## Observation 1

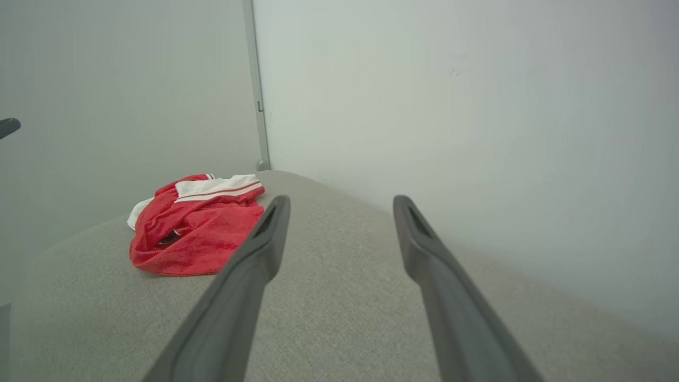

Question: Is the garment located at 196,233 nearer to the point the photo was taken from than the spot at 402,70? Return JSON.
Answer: {"value": true}

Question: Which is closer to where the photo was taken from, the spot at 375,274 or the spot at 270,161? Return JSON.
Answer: {"value": "spot at 375,274"}

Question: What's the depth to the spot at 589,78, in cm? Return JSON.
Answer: {"value_cm": 37.2}

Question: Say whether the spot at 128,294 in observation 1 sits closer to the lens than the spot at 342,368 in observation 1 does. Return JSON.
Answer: {"value": false}

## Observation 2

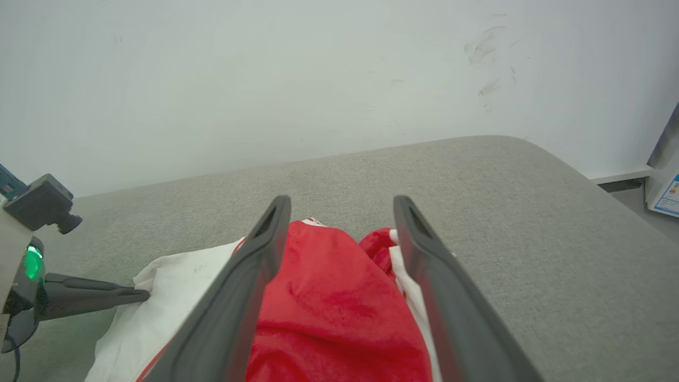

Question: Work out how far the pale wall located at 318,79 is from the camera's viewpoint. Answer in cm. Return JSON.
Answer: {"value_cm": 55.1}

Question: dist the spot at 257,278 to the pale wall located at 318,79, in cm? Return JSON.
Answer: {"value_cm": 54.2}

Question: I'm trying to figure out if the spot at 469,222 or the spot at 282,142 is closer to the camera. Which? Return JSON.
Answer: {"value": "spot at 469,222"}

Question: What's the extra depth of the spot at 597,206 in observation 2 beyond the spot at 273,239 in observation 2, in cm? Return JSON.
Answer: {"value_cm": 18.8}

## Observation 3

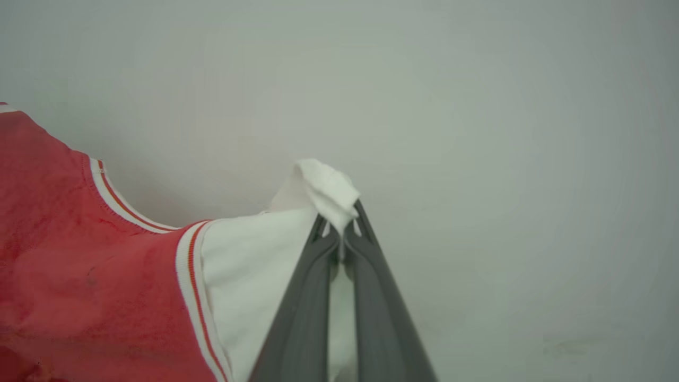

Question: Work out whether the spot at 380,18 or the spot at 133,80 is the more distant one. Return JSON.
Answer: {"value": "spot at 133,80"}

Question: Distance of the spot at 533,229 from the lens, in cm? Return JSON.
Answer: {"value_cm": 29.4}

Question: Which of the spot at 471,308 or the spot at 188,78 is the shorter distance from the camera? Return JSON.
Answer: {"value": "spot at 188,78"}

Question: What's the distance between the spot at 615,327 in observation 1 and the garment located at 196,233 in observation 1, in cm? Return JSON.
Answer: {"value_cm": 53.6}

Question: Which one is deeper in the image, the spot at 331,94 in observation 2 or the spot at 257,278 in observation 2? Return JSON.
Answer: {"value": "spot at 331,94 in observation 2"}

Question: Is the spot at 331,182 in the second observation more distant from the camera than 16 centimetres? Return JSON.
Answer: {"value": true}

